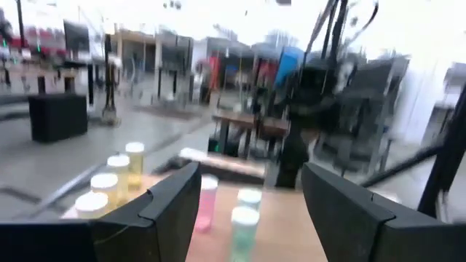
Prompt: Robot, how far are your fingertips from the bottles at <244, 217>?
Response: 12.7 cm.

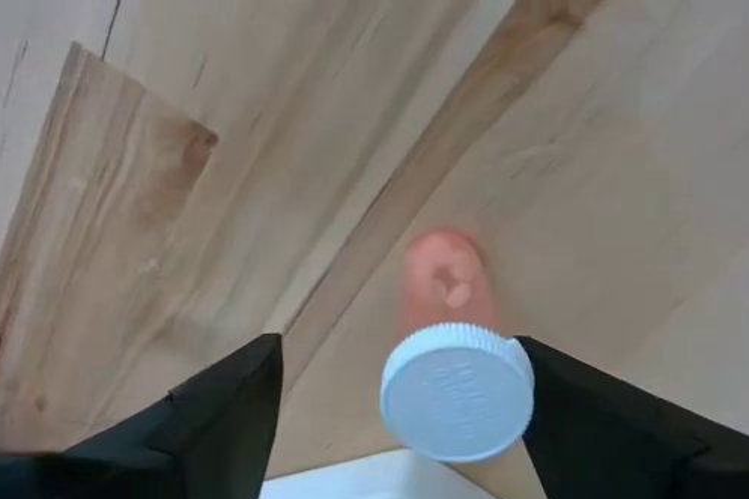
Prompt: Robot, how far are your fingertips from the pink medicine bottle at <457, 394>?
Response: 3.2 cm.

